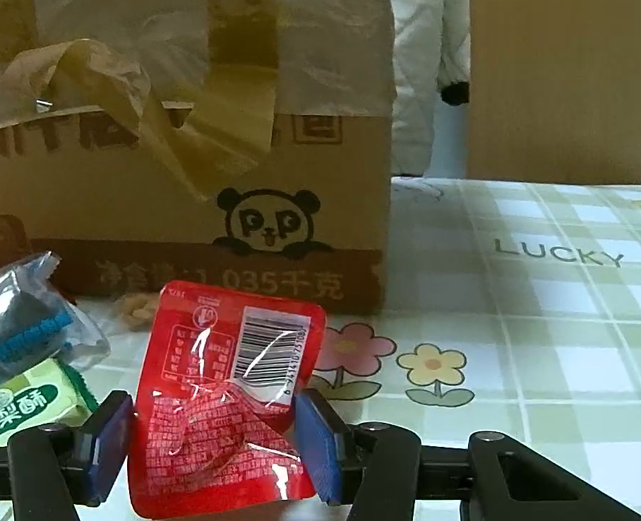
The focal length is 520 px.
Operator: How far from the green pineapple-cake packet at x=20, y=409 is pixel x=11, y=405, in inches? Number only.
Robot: 0.2
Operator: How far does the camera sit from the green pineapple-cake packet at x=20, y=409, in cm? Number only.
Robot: 17.7
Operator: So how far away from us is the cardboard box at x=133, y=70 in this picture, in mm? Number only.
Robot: 163
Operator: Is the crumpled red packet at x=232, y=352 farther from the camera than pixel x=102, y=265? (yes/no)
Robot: No
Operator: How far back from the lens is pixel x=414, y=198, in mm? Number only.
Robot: 405
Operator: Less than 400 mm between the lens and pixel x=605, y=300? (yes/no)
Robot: Yes
